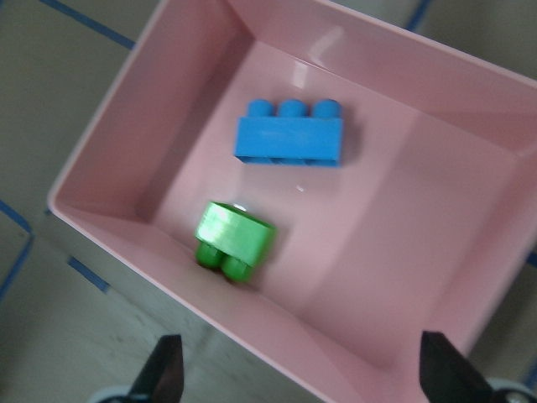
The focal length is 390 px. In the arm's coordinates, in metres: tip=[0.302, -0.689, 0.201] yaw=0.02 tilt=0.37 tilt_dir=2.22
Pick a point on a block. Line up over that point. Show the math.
Block: pixel (288, 138)
Spot straight below the gripper: (335, 304)
Offset right in the image ~ -0.030 m
Offset up in the image ~ 0.146 m
Image right, in the arm's axes = (cos(yaw), sin(yaw)) = (cos(0.02), sin(0.02)) = (1.000, 0.020)
Image up, in the arm's axes = (-sin(yaw), cos(yaw)) = (-0.020, 1.000)
Move = offset right * image right + offset up * image up = -0.030 * (1.000, 0.020) + 0.146 * (-0.020, 1.000) = (-0.033, 0.145) m
Goal = tip + move = (0.302, -0.689) + (-0.033, 0.145) = (0.269, -0.544) m
Length of the move = sqrt((-0.033)**2 + 0.145**2) = 0.149 m
Already lined up (within 0.02 m)? 0.149 >= 0.02, so no
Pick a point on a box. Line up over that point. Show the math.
Box: pixel (399, 243)
Spot straight below the gripper: (335, 304)
Offset right in the image ~ 0.059 m
Offset up in the image ~ 0.053 m
Image right, in the arm's axes = (cos(yaw), sin(yaw)) = (cos(0.02), sin(0.02)) = (1.000, 0.020)
Image up, in the arm's axes = (-sin(yaw), cos(yaw)) = (-0.020, 1.000)
Move = offset right * image right + offset up * image up = 0.059 * (1.000, 0.020) + 0.053 * (-0.020, 1.000) = (0.058, 0.054) m
Goal = tip + move = (0.302, -0.689) + (0.058, 0.054) = (0.360, -0.635) m
Length of the move = sqrt(0.058**2 + 0.054**2) = 0.079 m
Already lined up (within 0.02 m)? 0.079 >= 0.02, so no
